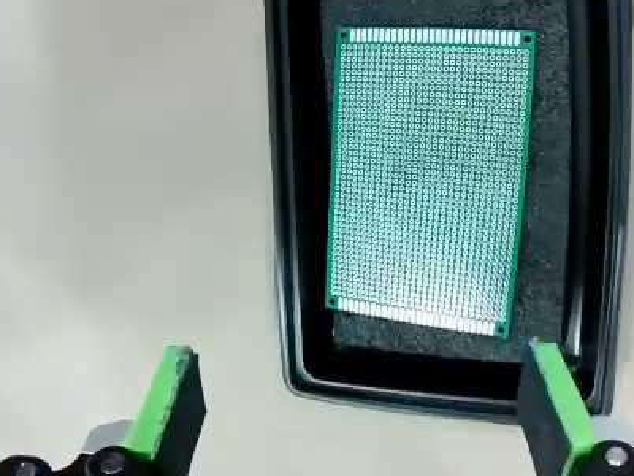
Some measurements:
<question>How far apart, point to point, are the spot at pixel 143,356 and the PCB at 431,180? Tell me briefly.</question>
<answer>Around 7.9 inches.</answer>
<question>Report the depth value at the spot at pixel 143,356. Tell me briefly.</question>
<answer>About 12.7 inches.</answer>
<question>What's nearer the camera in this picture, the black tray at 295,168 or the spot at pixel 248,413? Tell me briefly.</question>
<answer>The black tray at 295,168, it seems.</answer>
